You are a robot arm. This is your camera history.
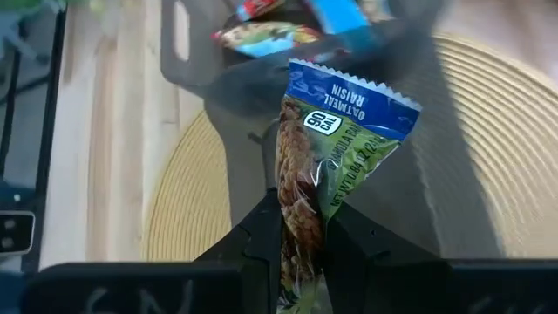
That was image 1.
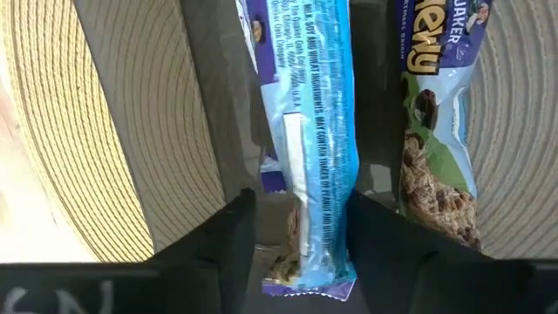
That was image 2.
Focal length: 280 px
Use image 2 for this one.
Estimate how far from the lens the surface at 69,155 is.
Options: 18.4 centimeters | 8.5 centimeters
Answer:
18.4 centimeters
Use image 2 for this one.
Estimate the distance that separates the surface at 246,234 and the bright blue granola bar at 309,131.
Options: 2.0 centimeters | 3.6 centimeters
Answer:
3.6 centimeters
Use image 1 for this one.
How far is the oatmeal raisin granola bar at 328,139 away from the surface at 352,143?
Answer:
0.7 centimeters.
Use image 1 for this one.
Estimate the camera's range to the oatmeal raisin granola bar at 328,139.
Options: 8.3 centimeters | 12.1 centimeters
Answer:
8.3 centimeters
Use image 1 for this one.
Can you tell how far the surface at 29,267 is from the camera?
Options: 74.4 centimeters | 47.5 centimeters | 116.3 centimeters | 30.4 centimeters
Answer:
30.4 centimeters
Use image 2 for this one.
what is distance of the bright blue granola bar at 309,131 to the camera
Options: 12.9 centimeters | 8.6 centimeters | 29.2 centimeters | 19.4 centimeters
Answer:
8.6 centimeters
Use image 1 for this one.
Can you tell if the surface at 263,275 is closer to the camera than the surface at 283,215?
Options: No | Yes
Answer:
Yes
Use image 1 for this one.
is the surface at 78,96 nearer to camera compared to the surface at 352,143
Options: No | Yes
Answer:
No
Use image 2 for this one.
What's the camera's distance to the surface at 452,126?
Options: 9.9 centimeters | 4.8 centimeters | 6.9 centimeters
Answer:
9.9 centimeters
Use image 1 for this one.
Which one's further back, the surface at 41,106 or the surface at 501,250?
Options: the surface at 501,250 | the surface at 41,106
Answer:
the surface at 41,106
